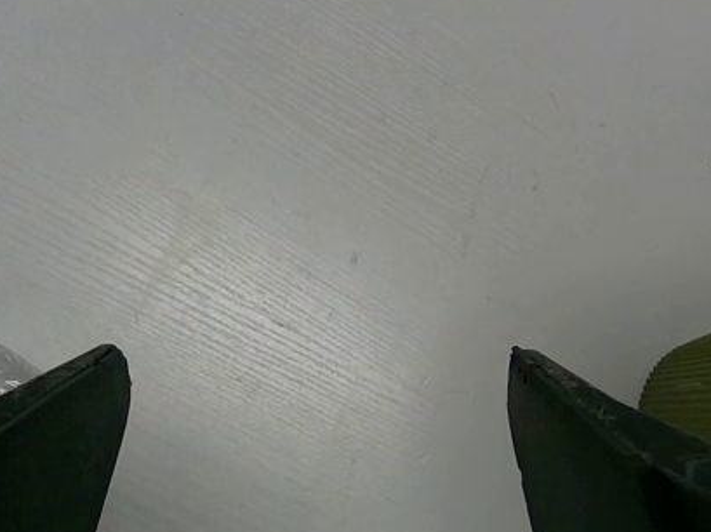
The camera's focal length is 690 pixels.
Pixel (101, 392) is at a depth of 0.131 m.
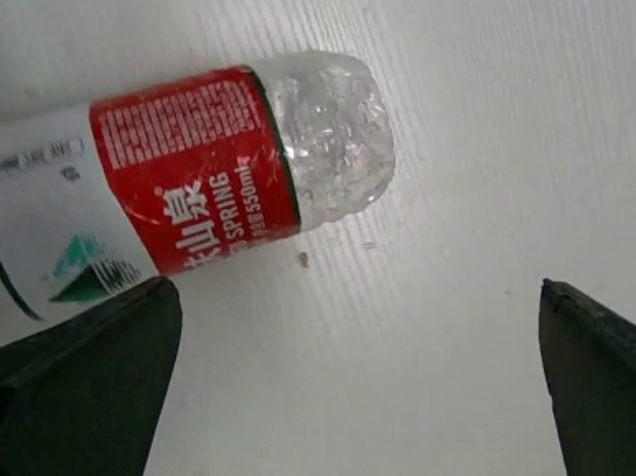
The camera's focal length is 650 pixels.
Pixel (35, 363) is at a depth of 0.097 m.
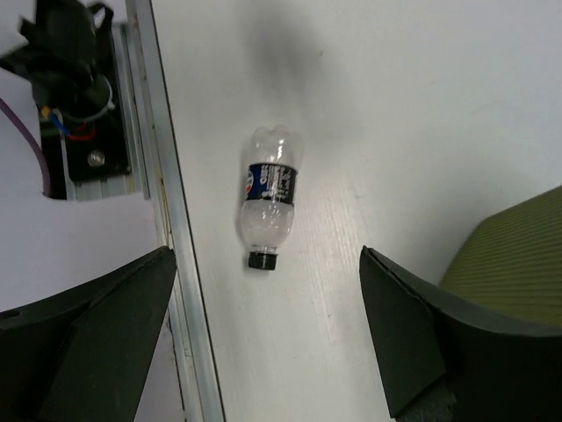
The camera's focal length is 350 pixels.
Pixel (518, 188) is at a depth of 0.427 m.
